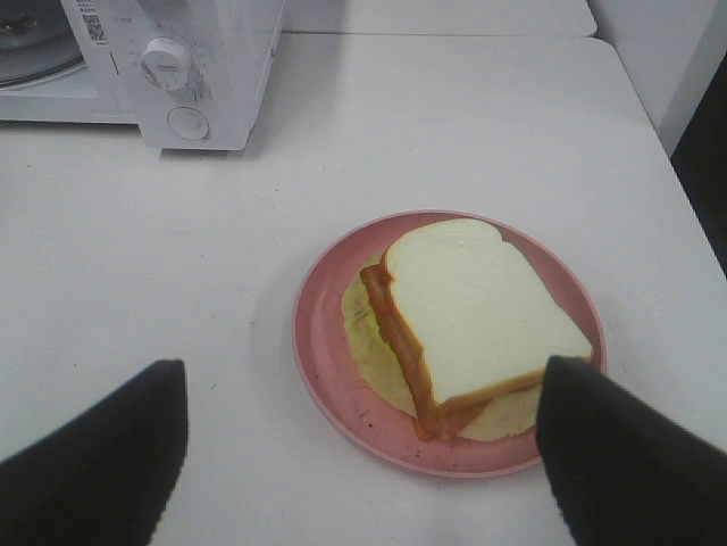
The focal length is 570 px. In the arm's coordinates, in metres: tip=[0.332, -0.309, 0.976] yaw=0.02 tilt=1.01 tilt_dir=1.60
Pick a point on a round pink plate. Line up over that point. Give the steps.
Round pink plate: pixel (324, 340)
Where the gripper would land: below the picture
Gap right in the picture ~ -0.024 m
Gap up in the picture ~ 0.145 m
Picture right, in the arm's axes = (cos(yaw), sin(yaw)) = (cos(0.02), sin(0.02)) = (1.000, 0.020)
Picture up, in the arm's axes = (-sin(yaw), cos(yaw)) = (-0.020, 1.000)
Move = gap right * picture right + gap up * picture up = -0.024 * (1.000, 0.020) + 0.145 * (-0.020, 1.000) = (-0.027, 0.145) m
Target = tip + move = (0.332, -0.309) + (-0.027, 0.145) = (0.305, -0.164) m
Length of the move = sqrt((-0.027)**2 + 0.145**2) = 0.147 m
Lined up already (within 0.02 m)? 0.147 >= 0.02, so no
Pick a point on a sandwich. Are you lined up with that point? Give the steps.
Sandwich: pixel (477, 313)
Where the gripper would land: below the picture
Gap right in the picture ~ 0.077 m
Gap up in the picture ~ 0.139 m
Picture right, in the arm's axes = (cos(yaw), sin(yaw)) = (cos(0.02), sin(0.02)) = (1.000, 0.020)
Picture up, in the arm's axes = (-sin(yaw), cos(yaw)) = (-0.020, 1.000)
Move = gap right * picture right + gap up * picture up = 0.077 * (1.000, 0.020) + 0.139 * (-0.020, 1.000) = (0.074, 0.141) m
Target = tip + move = (0.332, -0.309) + (0.074, 0.141) = (0.406, -0.168) m
Length of the move = sqrt(0.074**2 + 0.141**2) = 0.159 m
Lined up (within 0.02 m)? 0.159 >= 0.02, so no
